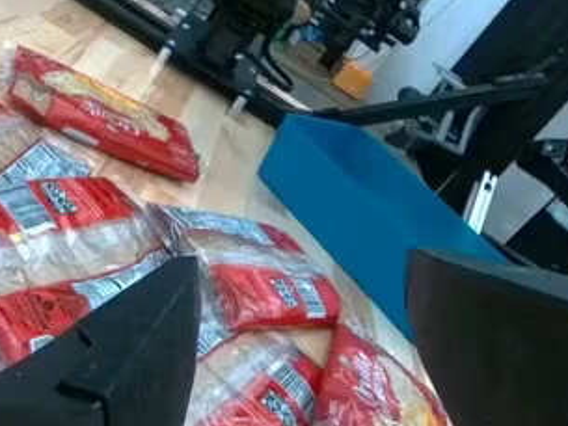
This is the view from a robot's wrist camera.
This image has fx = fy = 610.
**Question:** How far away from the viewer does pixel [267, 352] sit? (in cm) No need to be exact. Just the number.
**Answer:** 36

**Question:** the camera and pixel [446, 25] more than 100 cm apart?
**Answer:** yes

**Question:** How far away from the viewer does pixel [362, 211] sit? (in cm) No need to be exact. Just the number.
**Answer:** 52

